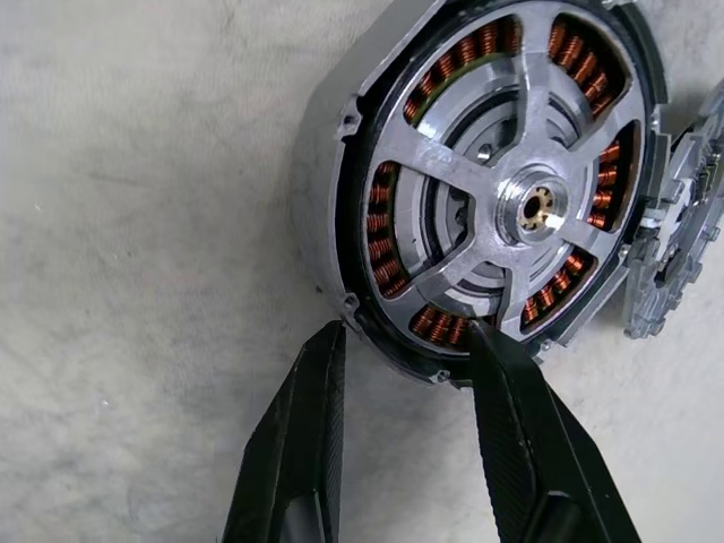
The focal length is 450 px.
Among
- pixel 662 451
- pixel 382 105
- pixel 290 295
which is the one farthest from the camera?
pixel 662 451

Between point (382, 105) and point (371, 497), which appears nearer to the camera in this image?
point (382, 105)

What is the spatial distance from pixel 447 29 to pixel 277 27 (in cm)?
3.4

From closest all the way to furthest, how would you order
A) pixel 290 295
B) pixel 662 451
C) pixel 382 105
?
pixel 382 105
pixel 290 295
pixel 662 451

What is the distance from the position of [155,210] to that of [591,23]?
10.3cm

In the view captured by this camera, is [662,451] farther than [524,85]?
Yes

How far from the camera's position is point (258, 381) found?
0.109 meters

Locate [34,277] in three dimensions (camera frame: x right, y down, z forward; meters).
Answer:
(-0.061, 0.001, 0.082)

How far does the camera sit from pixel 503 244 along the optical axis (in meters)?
0.098

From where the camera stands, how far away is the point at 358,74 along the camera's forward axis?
0.076 meters

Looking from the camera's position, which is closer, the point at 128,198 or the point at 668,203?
the point at 128,198

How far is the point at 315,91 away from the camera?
96 millimetres

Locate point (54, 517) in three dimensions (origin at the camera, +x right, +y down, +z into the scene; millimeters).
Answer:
(-67, 54, 97)

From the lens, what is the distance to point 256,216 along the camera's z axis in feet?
0.321

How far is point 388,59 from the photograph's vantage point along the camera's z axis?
73 mm

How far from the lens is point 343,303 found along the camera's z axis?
0.296 feet

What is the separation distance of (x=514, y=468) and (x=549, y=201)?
57 mm

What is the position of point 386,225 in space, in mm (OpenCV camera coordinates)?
(6, -9, 91)

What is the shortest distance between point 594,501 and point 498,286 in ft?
0.180

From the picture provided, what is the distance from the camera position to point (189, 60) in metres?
0.084

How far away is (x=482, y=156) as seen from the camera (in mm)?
93

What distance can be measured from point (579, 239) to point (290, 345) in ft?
0.256

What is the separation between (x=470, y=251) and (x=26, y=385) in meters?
0.094
